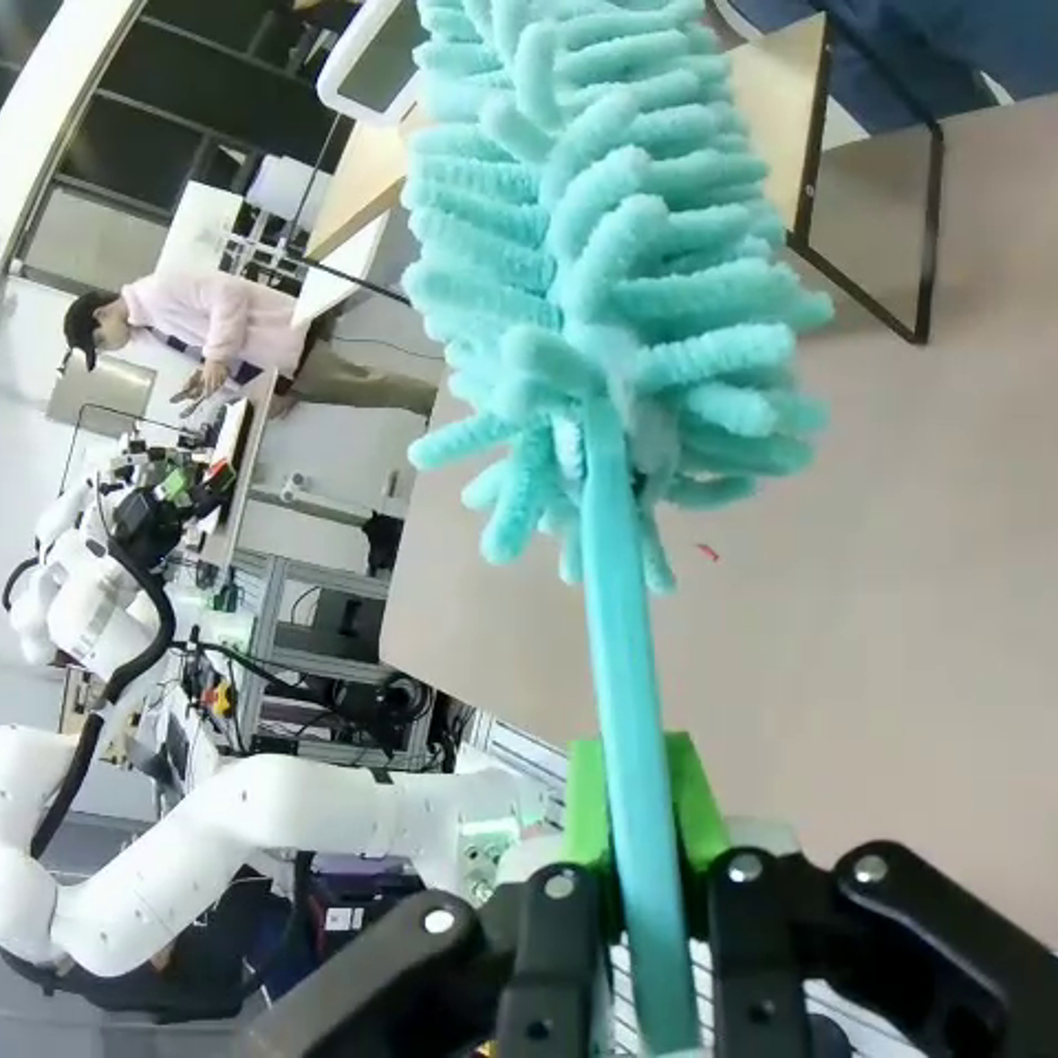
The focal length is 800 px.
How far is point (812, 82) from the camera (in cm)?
45.6
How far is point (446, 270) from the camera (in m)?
0.162
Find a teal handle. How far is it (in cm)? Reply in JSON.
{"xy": [611, 560], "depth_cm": 14.1}
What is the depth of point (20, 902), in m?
0.606
